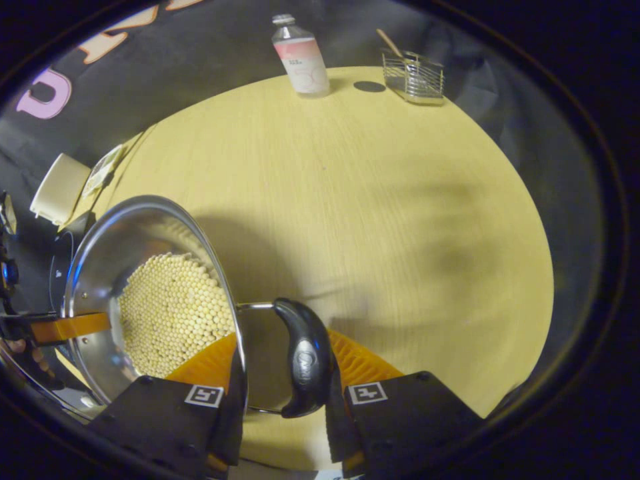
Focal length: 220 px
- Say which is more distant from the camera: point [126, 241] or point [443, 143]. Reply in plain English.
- Farther: point [443, 143]
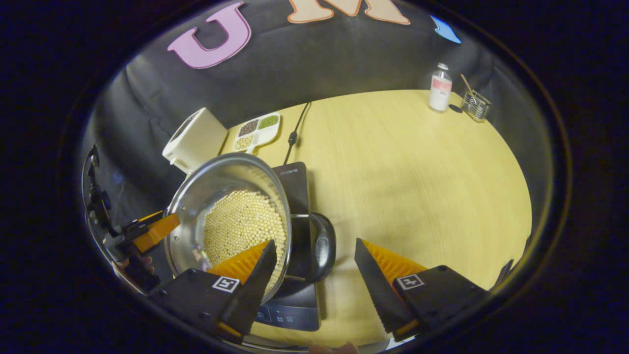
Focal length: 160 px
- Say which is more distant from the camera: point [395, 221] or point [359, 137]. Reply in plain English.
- Farther: point [359, 137]
